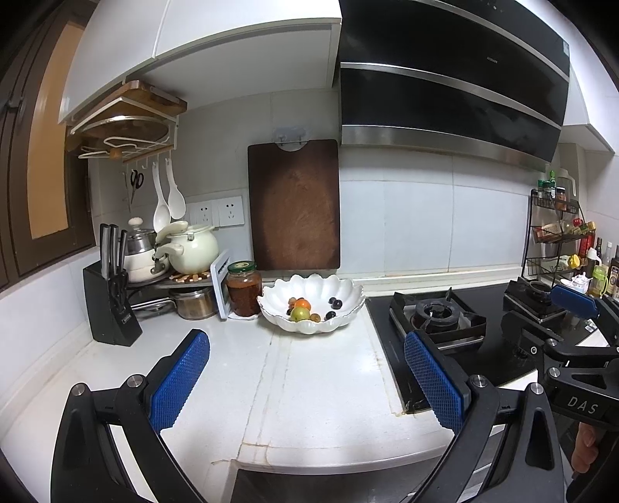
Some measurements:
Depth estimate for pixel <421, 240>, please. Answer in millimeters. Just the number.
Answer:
735
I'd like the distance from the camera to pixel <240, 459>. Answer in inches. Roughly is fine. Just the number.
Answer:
10
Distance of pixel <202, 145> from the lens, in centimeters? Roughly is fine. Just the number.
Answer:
66
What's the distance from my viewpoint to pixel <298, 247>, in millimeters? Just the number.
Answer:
725
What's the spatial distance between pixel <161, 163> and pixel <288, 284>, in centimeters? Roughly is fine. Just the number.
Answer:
56
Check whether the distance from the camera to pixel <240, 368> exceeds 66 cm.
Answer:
Nope
